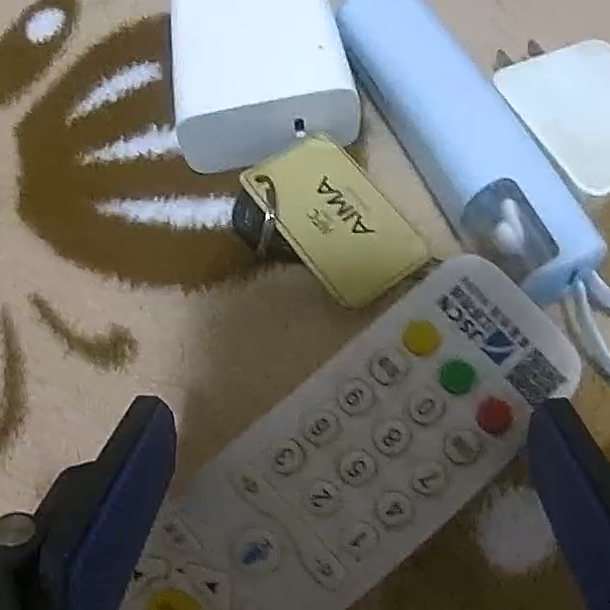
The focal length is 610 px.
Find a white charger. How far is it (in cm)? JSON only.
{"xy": [255, 61], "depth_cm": 16.1}
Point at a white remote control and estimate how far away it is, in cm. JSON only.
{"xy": [344, 483], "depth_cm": 11.7}
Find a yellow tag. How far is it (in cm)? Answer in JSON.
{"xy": [339, 220], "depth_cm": 15.8}
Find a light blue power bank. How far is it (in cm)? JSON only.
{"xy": [453, 126], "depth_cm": 15.1}
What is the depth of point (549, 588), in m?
0.12
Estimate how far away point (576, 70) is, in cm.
16.3
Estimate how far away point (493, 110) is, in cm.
15.3
